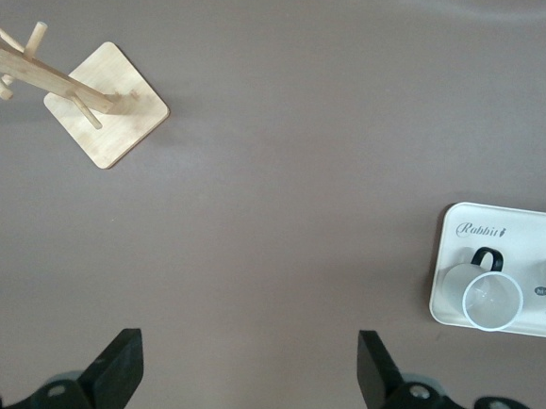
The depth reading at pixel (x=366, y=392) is 13.5 cm.
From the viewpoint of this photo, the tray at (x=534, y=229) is 64.4 cm away.
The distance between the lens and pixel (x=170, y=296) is 65.8 cm.
